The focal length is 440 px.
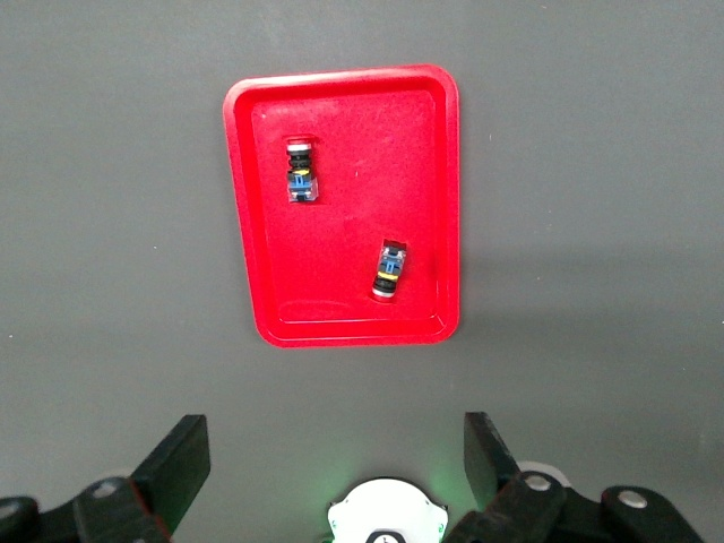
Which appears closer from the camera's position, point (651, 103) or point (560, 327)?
point (651, 103)

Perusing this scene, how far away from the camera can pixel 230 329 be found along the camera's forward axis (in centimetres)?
61.6

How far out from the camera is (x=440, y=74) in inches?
18.88

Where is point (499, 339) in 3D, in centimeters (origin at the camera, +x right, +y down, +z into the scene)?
(18.2, 8.6, 59.5)

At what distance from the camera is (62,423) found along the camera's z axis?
68.7 centimetres

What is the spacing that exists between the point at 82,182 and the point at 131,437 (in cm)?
39.6

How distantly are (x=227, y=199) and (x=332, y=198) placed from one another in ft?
0.44

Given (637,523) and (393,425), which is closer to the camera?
(637,523)

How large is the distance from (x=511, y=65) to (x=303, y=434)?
0.57 metres

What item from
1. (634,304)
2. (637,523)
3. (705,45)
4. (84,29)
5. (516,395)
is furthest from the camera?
(516,395)

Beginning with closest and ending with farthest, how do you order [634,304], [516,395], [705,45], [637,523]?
[637,523] < [705,45] < [634,304] < [516,395]

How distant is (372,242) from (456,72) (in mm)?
220

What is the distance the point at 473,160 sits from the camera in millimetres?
523

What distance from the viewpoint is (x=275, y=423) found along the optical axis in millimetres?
662

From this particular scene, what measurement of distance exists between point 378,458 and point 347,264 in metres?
0.31

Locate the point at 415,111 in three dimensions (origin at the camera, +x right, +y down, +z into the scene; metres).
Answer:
(0.058, -0.192, 0.509)

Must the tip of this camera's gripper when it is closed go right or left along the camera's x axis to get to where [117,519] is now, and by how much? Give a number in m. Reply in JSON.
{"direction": "left", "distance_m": 0.042}

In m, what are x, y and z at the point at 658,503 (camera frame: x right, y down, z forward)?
(0.064, 0.050, 0.095)

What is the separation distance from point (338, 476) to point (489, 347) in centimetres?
31.5

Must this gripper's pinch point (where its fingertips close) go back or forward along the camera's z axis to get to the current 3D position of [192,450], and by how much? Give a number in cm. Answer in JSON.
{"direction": "back", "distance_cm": 2.6}

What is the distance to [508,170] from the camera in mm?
525

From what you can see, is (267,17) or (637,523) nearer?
(637,523)

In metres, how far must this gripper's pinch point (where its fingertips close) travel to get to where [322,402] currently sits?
0.50

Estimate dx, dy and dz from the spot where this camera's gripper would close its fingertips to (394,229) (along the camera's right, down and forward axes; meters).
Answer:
(0.047, -0.122, 0.391)

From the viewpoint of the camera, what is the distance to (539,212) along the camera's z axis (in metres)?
0.54

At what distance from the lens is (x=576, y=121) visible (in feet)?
1.65

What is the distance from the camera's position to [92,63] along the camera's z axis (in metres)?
0.51
